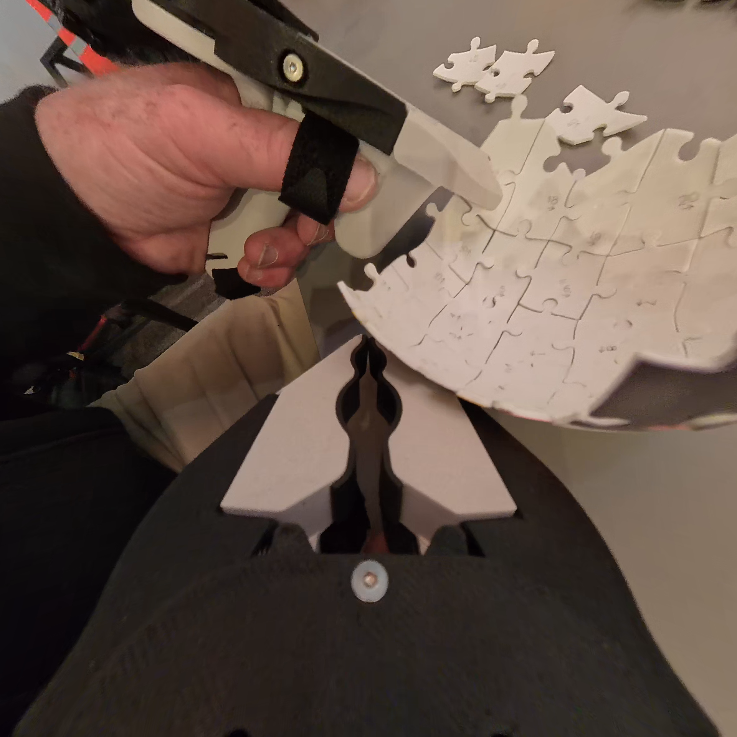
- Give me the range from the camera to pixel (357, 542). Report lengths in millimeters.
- approximately 149mm
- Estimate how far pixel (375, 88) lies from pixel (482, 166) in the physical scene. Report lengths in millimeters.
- approximately 51mm
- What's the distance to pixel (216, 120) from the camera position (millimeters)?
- approximately 104mm
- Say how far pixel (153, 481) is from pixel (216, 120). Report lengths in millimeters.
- approximately 195mm
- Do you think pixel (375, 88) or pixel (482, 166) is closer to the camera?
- pixel (375, 88)
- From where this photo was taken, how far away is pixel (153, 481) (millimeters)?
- approximately 192mm
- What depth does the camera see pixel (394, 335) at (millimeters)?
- approximately 110mm
